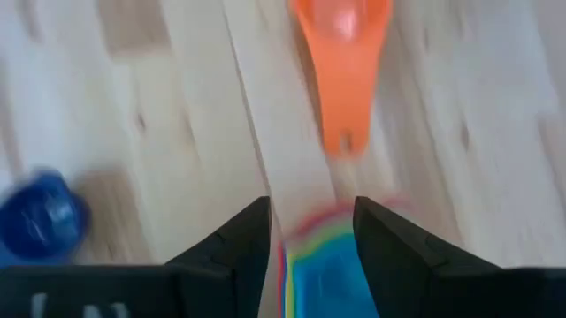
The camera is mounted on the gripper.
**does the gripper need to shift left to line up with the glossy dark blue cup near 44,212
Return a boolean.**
True

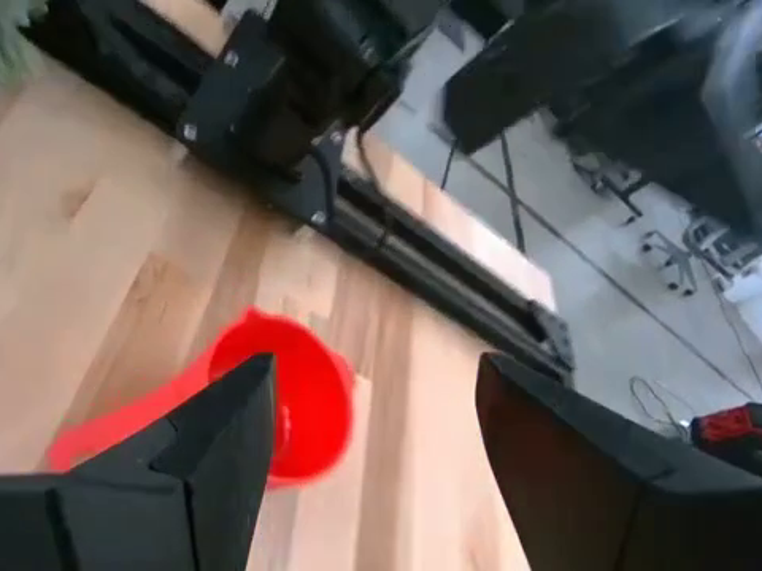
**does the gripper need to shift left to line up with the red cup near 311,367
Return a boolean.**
True

